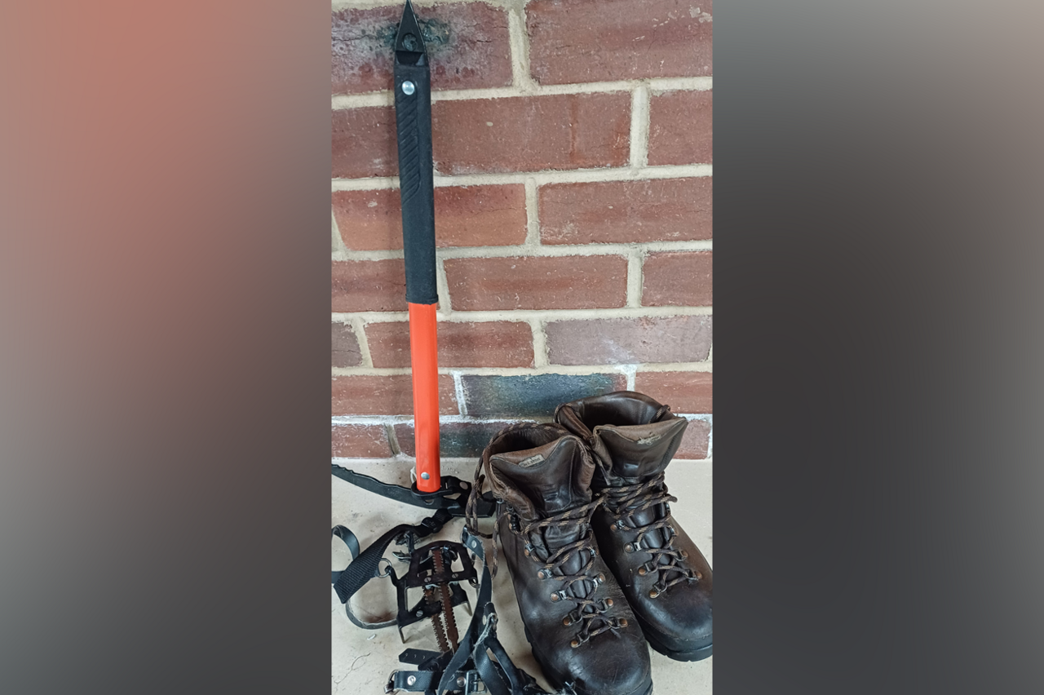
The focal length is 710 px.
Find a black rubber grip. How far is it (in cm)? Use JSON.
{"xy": [416, 179], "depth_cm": 73.0}
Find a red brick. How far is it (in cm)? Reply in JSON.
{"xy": [532, 134], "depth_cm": 75.8}
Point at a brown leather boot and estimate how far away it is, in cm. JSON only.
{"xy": [644, 519], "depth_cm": 78.0}
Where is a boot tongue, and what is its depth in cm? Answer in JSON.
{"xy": [552, 493], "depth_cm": 73.4}
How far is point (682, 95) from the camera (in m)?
0.731
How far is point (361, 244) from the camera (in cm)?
83.7
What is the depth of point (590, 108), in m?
0.742
